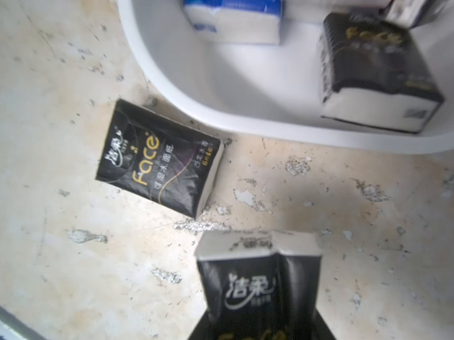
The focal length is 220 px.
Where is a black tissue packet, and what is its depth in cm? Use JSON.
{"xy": [159, 160], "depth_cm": 12.2}
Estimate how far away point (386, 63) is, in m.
0.10
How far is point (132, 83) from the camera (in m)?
0.14
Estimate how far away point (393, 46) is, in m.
0.10
